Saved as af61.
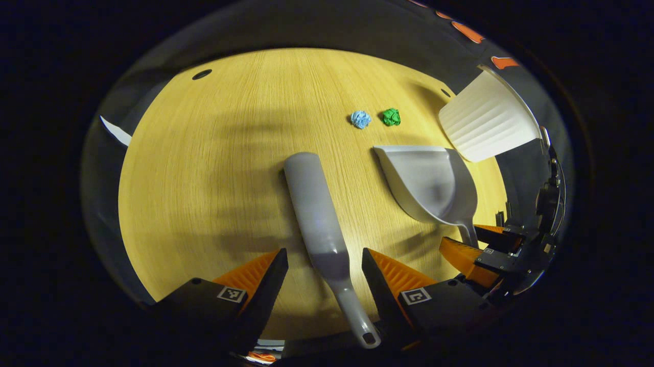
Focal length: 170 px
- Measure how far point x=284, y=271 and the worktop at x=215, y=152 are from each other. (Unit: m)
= 0.187
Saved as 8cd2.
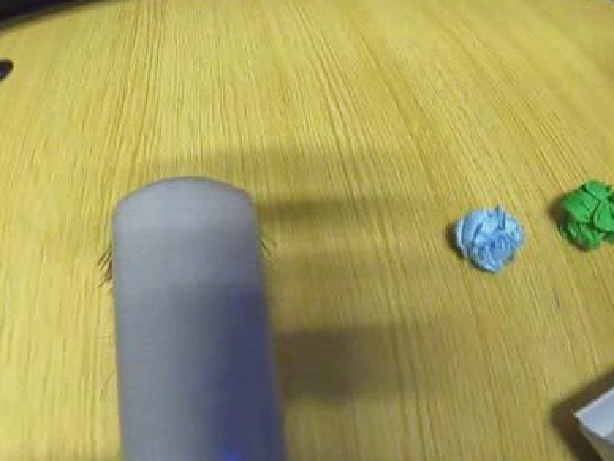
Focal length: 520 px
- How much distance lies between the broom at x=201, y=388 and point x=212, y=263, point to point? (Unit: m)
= 0.030
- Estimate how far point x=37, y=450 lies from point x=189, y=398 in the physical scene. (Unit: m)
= 0.140
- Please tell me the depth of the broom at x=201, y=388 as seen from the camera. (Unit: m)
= 0.091
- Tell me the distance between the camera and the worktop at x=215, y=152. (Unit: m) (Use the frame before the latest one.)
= 0.180
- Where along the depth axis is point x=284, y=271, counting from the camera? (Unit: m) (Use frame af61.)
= 0.127
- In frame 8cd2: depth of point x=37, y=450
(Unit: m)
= 0.172
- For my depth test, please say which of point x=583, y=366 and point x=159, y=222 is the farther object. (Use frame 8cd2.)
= point x=583, y=366
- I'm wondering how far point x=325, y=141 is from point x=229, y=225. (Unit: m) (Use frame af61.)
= 0.175
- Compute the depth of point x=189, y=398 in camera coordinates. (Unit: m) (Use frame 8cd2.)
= 0.090
